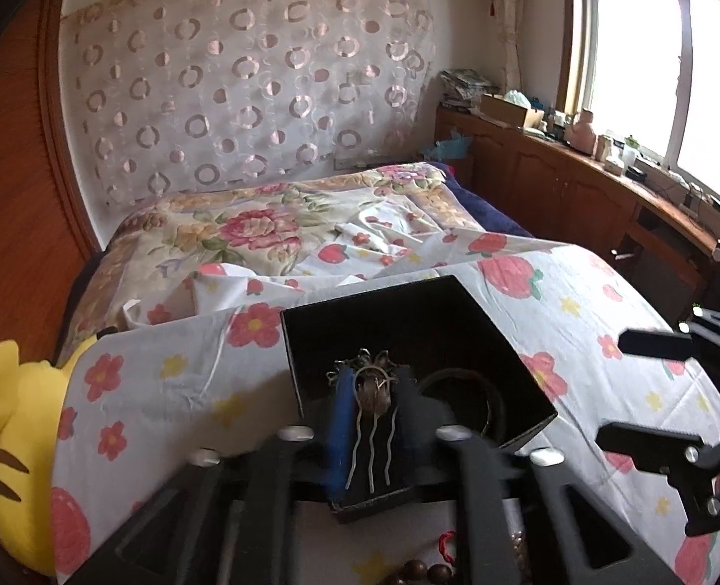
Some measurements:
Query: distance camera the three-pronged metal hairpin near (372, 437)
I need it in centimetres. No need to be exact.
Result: 18
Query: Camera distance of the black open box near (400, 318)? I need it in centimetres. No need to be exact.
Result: 22
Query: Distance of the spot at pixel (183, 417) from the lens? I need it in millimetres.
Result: 188
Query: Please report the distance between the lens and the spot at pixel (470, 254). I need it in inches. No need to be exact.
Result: 21
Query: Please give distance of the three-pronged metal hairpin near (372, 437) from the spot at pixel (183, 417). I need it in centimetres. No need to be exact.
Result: 14
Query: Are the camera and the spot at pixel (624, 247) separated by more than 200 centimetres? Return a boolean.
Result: False
